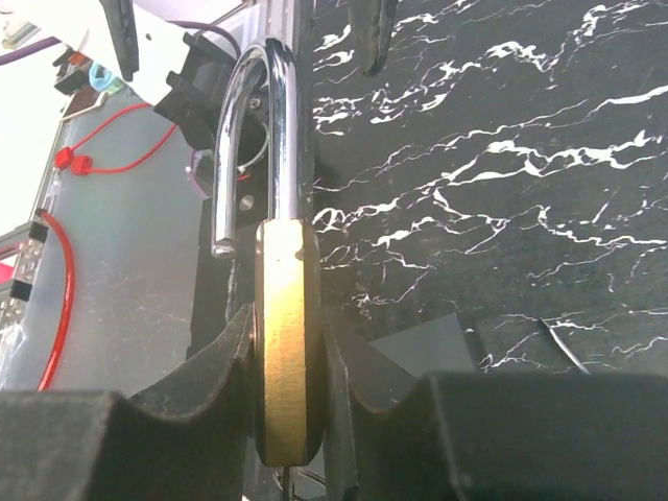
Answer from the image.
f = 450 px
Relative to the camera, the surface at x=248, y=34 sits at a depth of 26.3 in.
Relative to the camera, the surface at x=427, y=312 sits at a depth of 14.4 in.
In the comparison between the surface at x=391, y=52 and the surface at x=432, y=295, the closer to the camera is the surface at x=432, y=295.
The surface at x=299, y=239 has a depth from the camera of 4.4 in.
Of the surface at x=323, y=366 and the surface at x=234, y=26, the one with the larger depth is the surface at x=234, y=26.
